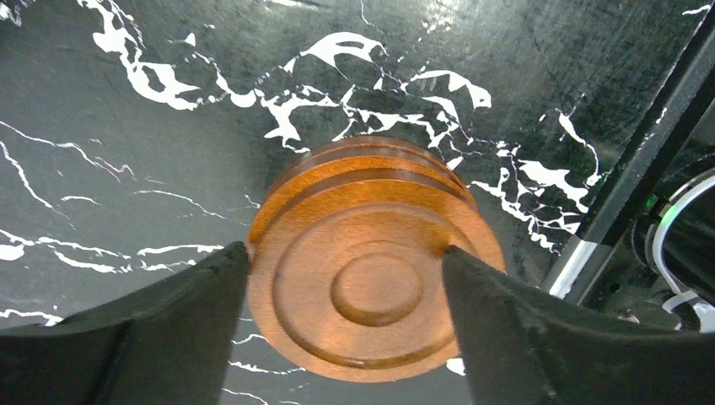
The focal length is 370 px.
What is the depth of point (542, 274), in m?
0.199
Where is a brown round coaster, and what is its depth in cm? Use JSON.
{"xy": [368, 210], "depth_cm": 13.6}
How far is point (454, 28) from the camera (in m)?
0.141
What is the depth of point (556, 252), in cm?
19.2
